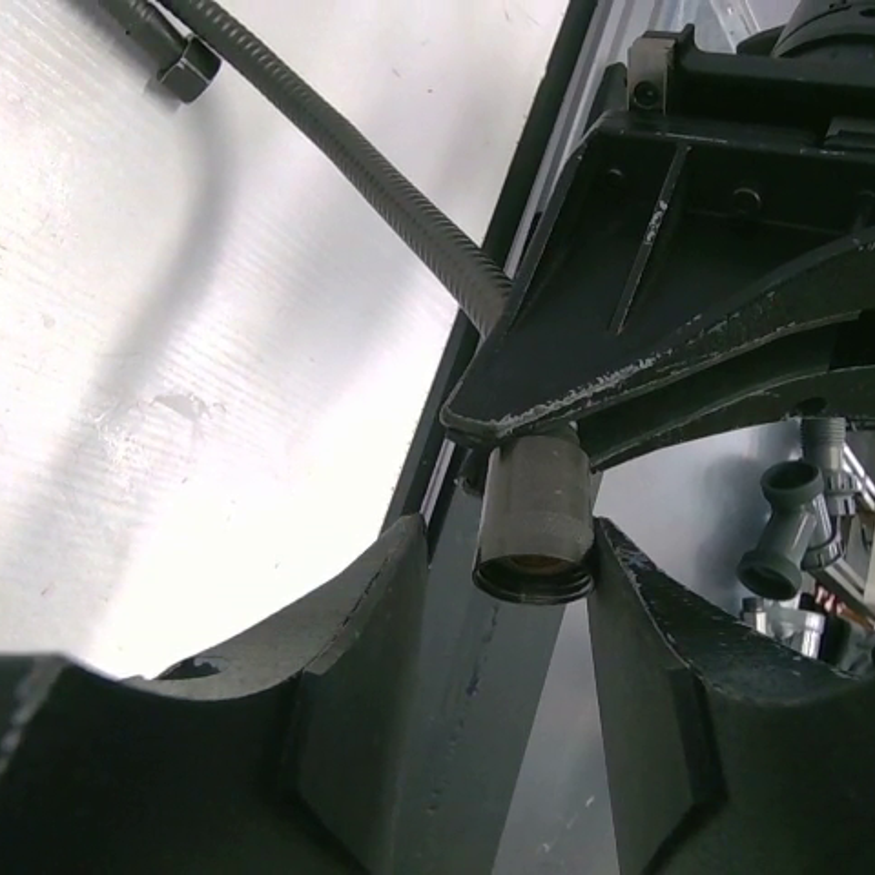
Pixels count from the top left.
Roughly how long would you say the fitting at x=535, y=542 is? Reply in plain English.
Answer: Around 3.3 cm, longest side.
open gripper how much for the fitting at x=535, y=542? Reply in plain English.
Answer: I'd estimate 2.0 cm.
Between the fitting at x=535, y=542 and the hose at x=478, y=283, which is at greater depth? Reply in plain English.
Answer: The hose is deeper.
